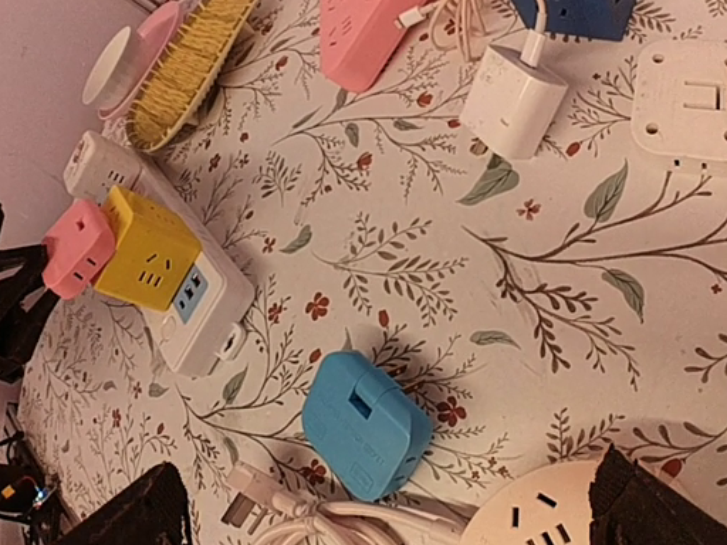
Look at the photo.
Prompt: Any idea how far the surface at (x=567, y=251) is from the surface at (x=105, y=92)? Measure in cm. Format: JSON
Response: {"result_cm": 57.0}

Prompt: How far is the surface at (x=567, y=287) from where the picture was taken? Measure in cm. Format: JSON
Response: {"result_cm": 20.0}

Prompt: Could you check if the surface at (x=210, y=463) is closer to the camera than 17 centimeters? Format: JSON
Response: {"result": false}

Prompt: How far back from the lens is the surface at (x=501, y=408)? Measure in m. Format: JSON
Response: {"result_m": 0.203}

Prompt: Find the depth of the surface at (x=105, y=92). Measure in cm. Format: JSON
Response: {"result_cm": 52.5}

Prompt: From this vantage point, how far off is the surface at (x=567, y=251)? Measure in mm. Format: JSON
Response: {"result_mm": 204}

